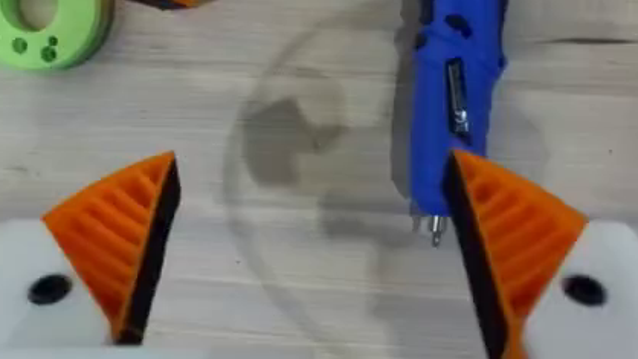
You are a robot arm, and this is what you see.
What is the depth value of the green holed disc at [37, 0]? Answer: 0.353 m
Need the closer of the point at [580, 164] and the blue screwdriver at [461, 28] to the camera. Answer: The blue screwdriver at [461, 28]
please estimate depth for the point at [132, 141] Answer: 0.374 m
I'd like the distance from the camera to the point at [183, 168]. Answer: 0.377 m
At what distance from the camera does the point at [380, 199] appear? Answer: 0.380 m
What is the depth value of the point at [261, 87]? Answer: 0.365 m
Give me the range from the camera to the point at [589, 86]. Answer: 0.361 m
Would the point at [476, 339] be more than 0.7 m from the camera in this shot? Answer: No
